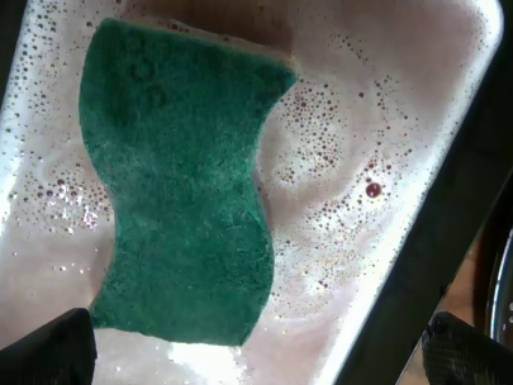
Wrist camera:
### How far are the tips of the gripper jaws from the green sponge located at (184, 186) in inches? Roughly is fine. Answer in JSON.
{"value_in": 3}

### how far is the hand from the metal pan located at (447, 212) at the finger tips
[inches] Roughly is fine. Answer in JSON.
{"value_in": 5}

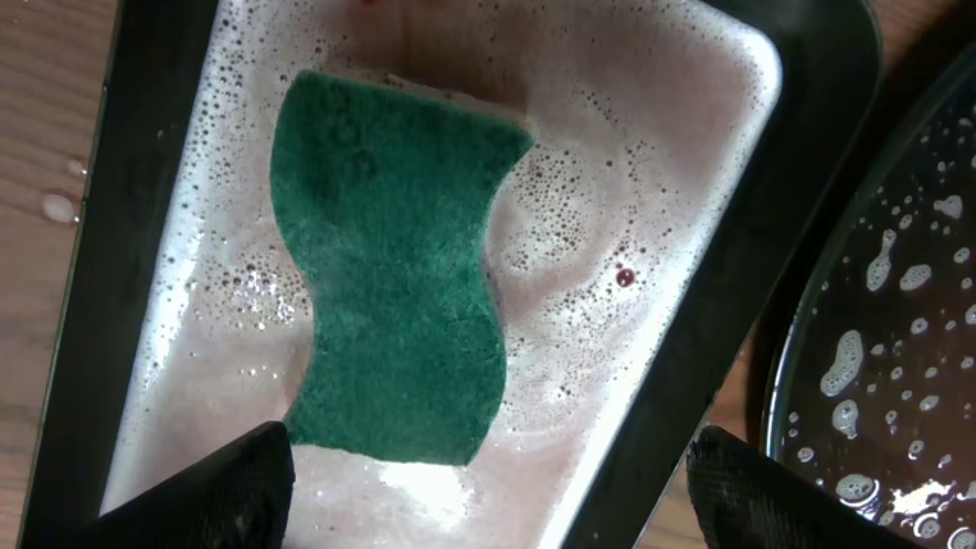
### How far are the tips of the gripper jaws from the pan located at (138, 199) in inches? Roughly is fine. Answer in JSON.
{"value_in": 6}

### how far is the hand from the sponge located at (400, 261) at the finger tips
[inches] Roughly is fine. Answer in JSON.
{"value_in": 3}

